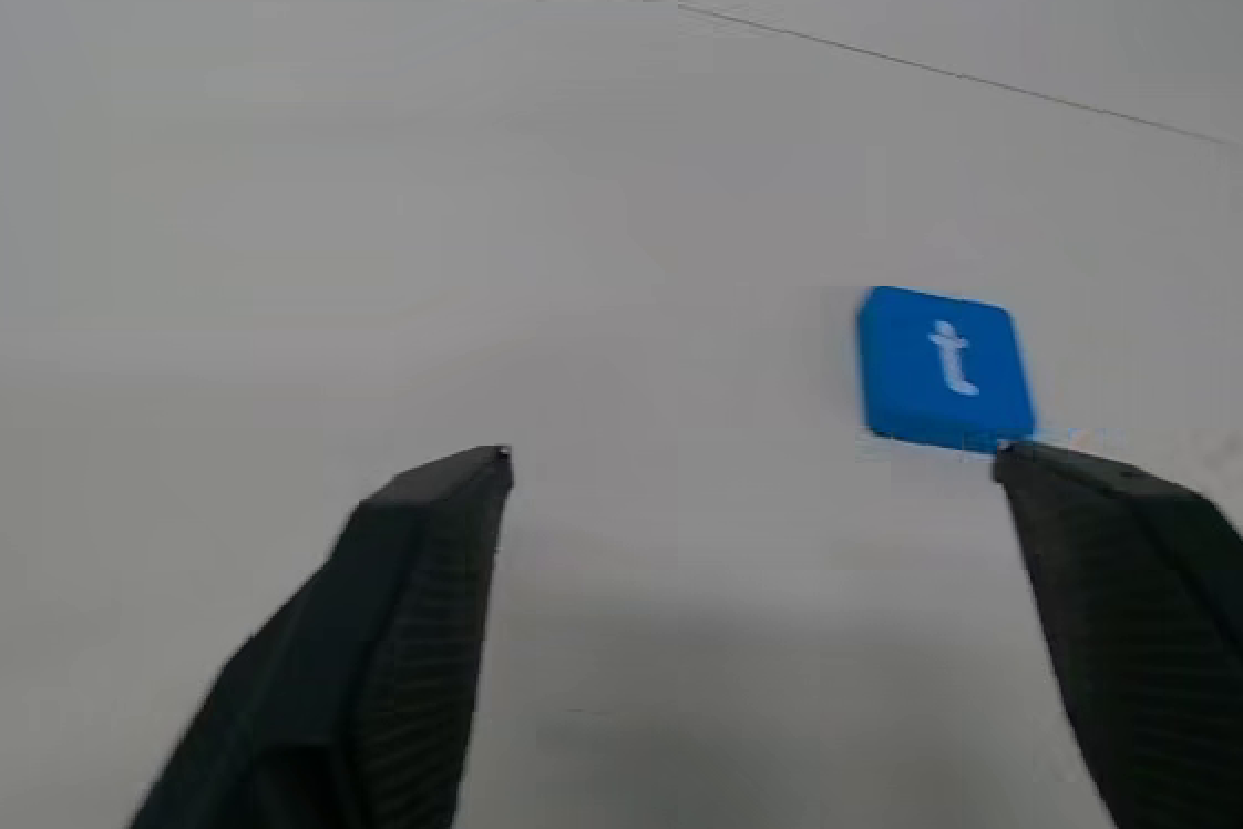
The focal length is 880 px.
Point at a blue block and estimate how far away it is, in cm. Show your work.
Position in the image: (940, 364)
Edges: (862, 359), (1026, 382)
Span in the image = sqrt((1026 - 862)^2 + (382 - 359)^2) = 166 px
True span: about 3.7 cm
Depth = focal length * true span / span in the image = 880 * 3.7 / 166 = 19.6 cm
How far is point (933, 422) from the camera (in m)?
0.18
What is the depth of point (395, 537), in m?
0.07
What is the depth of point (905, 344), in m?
0.19
